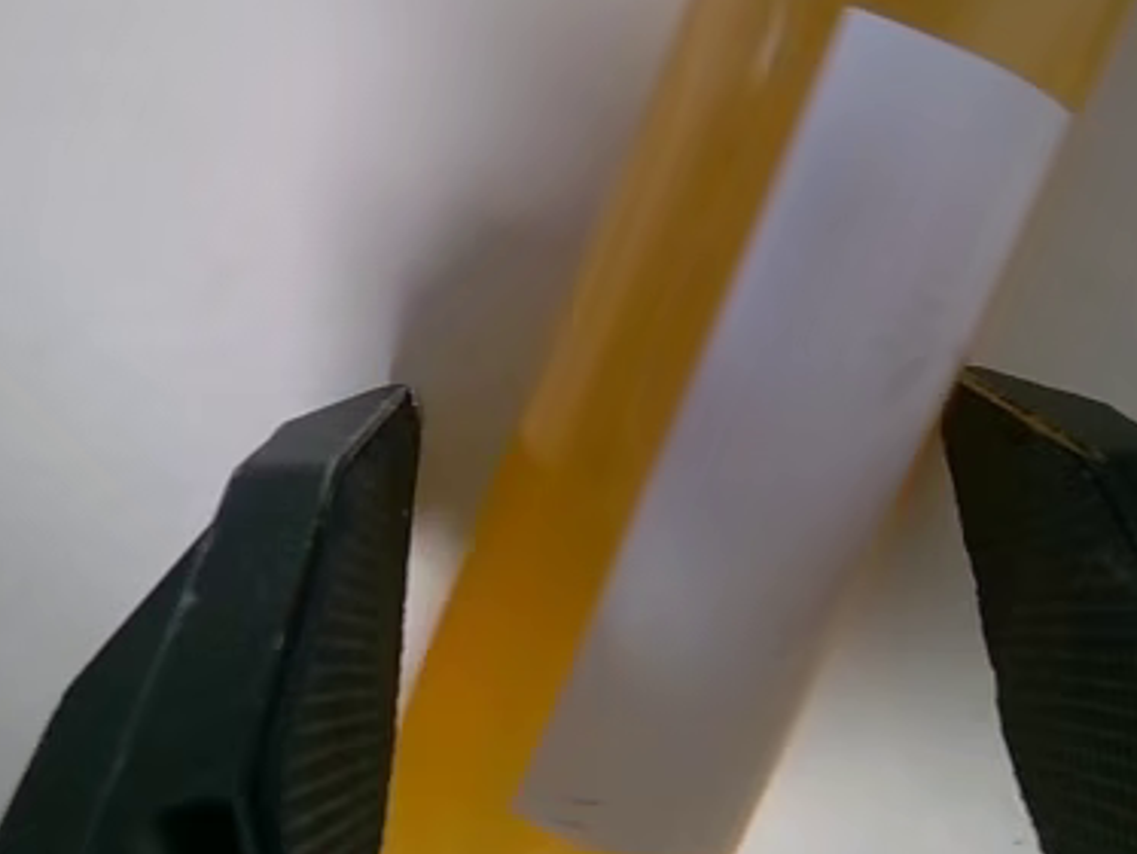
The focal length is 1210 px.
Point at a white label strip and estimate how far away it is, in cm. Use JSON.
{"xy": [922, 147], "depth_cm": 7.4}
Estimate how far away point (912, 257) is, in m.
0.076
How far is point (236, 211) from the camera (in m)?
0.099
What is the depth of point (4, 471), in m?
0.103
